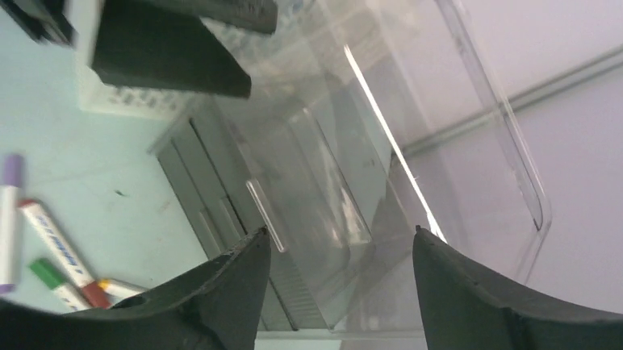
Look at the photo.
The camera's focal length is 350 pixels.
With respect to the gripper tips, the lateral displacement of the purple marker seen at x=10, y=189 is 11.6 inches to the left.
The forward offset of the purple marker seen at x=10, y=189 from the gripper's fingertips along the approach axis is 4.5 inches.
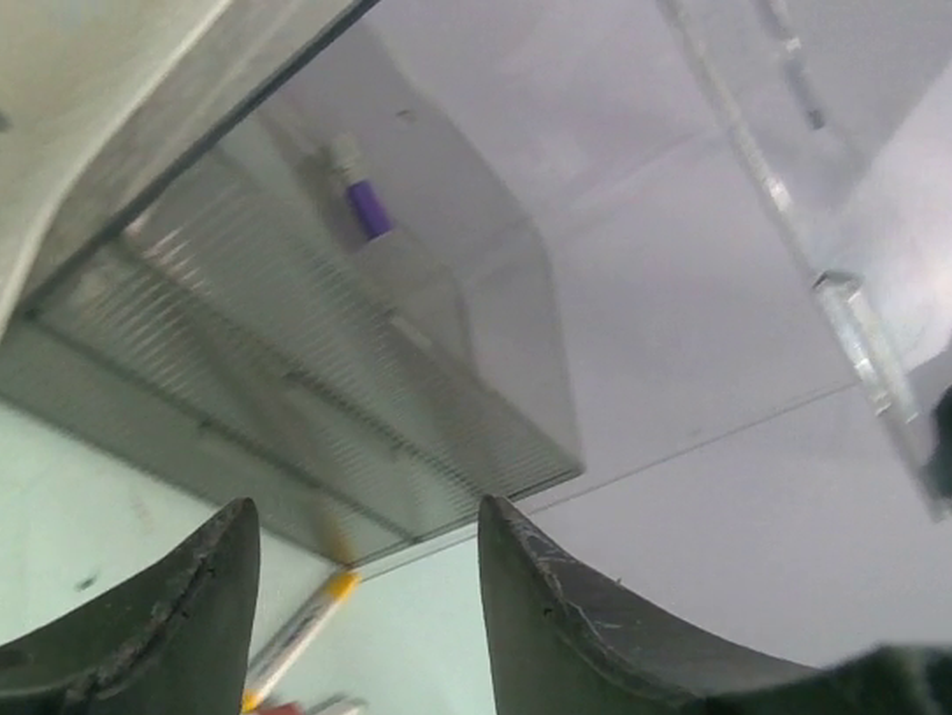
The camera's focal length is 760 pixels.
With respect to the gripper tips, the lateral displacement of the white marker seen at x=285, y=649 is 1.8 inches to the left.
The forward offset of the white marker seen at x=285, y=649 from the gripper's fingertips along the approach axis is 2.8 inches.
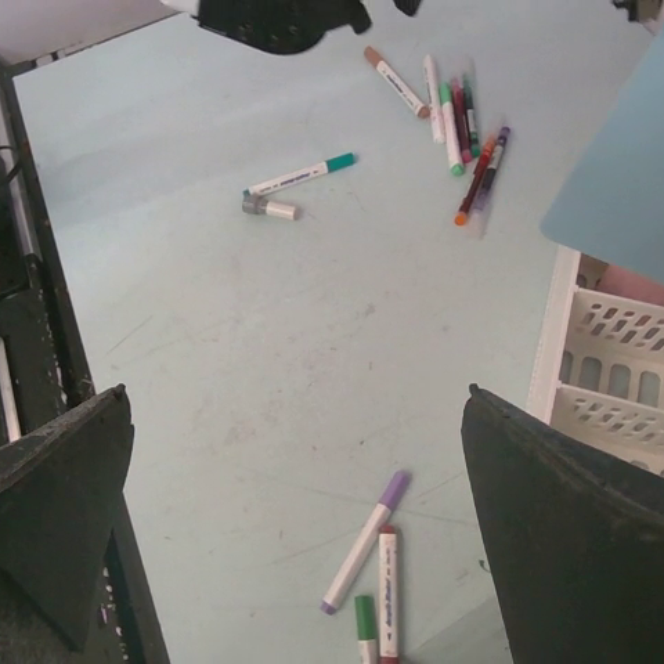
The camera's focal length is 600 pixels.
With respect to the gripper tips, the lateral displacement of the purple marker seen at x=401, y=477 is 3.3 inches to the right.
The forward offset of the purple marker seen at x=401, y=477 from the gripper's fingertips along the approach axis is 5.2 inches.
